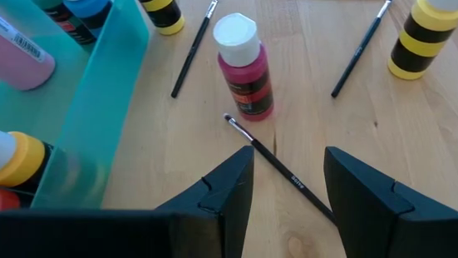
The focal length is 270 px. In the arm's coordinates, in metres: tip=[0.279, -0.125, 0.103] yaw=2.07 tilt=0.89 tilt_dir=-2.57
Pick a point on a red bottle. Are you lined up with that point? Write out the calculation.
Red bottle: pixel (247, 71)
Where the gripper would land, going straight down: (289, 210)
Gap right in the image: about -0.023 m
Gap up in the image: about 0.074 m
Image right, in the arm's axes = (cos(yaw), sin(yaw)) = (cos(2.07), sin(2.07)) = (-0.479, 0.878)
Image up, in the arm's axes = (-sin(yaw), cos(yaw)) = (-0.878, -0.479)
Move = gap right * image right + gap up * image up = -0.023 * (-0.479, 0.878) + 0.074 * (-0.878, -0.479) = (-0.054, -0.056) m
New position = tip + move = (0.279, -0.125) + (-0.054, -0.056) = (0.225, -0.181) m
Length of the move = sqrt((-0.054)^2 + (-0.056)^2) = 0.078 m
Lined up (within 0.02 m)? 0.078 >= 0.02, so no
